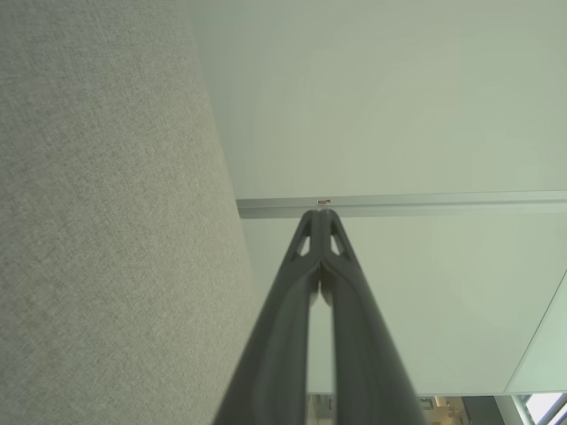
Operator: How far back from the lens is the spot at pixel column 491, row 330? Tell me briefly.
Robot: Around 943 millimetres.
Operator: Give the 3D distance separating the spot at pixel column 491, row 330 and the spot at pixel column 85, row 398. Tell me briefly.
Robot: They're about 1179 millimetres apart.
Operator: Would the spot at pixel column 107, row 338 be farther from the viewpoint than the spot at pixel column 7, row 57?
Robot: yep
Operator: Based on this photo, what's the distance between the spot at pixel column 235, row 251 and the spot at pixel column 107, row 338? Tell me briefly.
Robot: Approximately 257 millimetres.
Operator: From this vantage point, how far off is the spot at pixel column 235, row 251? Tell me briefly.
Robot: The depth is 449 millimetres.
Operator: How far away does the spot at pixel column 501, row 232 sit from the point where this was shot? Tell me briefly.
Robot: The depth is 751 millimetres.
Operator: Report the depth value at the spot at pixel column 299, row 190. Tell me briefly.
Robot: It's about 768 millimetres away.
